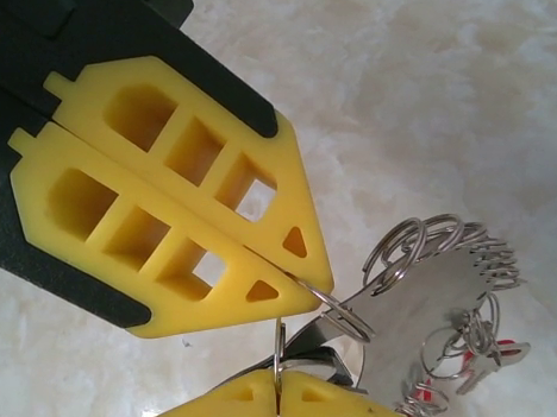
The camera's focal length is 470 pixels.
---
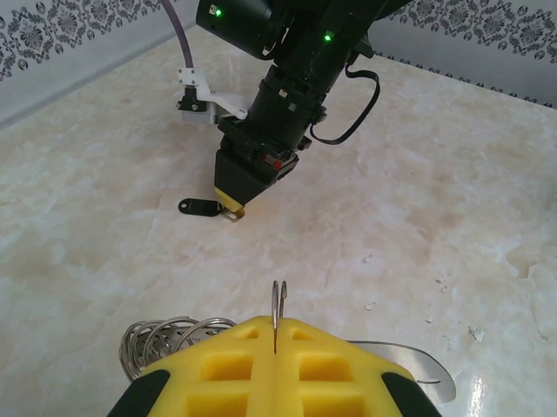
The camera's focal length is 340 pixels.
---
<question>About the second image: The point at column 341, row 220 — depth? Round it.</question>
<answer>roughly 15 inches</answer>
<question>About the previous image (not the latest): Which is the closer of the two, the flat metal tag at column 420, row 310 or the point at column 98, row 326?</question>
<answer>the flat metal tag at column 420, row 310</answer>
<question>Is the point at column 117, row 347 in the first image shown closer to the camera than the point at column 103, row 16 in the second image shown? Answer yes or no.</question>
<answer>yes</answer>
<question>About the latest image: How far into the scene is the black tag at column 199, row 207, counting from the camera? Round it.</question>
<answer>roughly 15 inches</answer>
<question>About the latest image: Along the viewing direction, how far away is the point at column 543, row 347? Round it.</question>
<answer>roughly 12 inches</answer>
